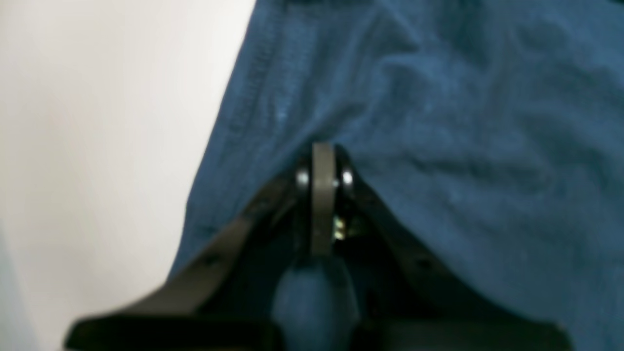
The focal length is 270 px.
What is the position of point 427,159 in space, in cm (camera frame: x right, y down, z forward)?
(5.8, -1.0, 14.0)

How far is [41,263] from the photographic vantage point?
0.397ft

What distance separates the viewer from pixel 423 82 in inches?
5.47

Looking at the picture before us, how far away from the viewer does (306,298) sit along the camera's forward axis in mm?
115

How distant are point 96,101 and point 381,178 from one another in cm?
14.3

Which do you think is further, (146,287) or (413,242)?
(146,287)

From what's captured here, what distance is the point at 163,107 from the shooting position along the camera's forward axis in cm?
12.1

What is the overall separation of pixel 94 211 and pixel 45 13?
0.318 feet

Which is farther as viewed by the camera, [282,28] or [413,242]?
[282,28]

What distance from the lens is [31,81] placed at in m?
0.122

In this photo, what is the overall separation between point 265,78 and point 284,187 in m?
0.064

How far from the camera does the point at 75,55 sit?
0.122 m

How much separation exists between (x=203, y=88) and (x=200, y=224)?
63mm

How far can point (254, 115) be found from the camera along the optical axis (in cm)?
13.0

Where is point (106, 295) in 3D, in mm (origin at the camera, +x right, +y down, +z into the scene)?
(-96, 53, 119)

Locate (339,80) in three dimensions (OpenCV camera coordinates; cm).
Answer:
(1.2, -5.1, 13.8)

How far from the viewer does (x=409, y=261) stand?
2.57 inches

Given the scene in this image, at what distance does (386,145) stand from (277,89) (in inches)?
2.47

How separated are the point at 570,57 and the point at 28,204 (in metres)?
0.281

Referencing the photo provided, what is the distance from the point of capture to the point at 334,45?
0.138 meters
